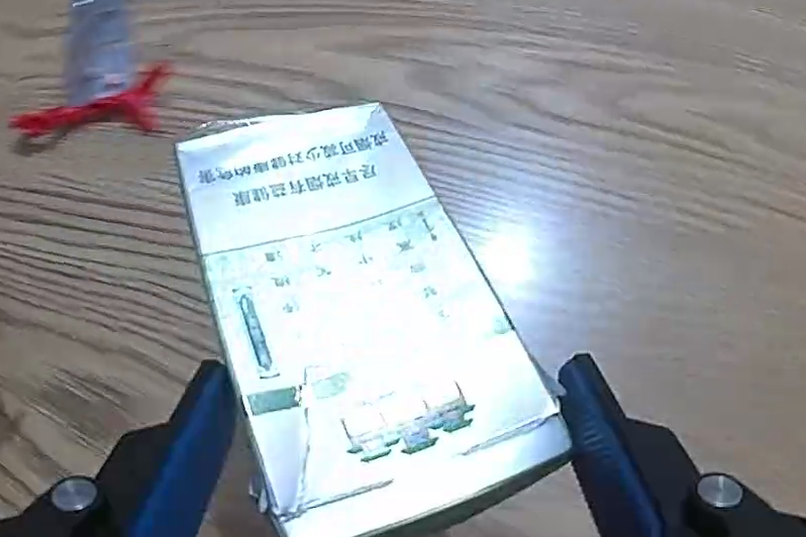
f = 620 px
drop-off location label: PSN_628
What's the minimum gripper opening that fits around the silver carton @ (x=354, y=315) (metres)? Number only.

0.058

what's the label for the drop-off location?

the drop-off location is labeled PSN_628.

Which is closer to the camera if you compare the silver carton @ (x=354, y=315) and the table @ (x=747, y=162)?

silver carton

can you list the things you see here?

a white pack with chinese text, two black and blue gripper fingers, a red object with a clear part, and a wood-grain tabletop.

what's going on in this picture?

a gripper with two dark fingers is around a white cigarette-style pack with chinese writing on it, over a wood-grain surface with a red and clear object in the back.

